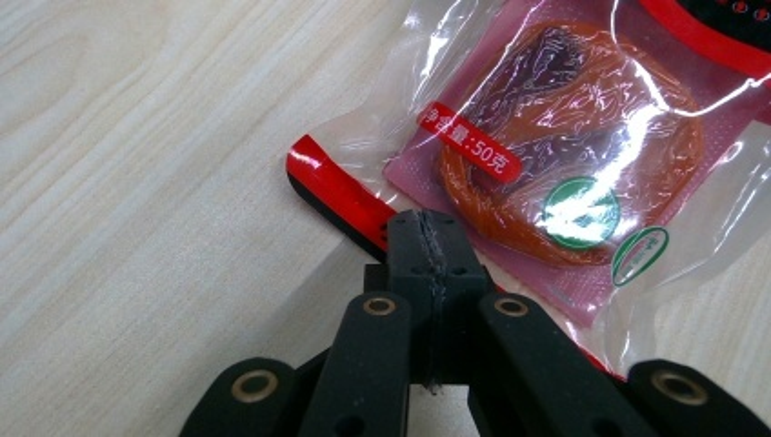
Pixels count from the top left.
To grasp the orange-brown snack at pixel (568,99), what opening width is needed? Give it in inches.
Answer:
2.2 in
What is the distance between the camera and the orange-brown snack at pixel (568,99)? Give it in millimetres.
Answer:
97 mm
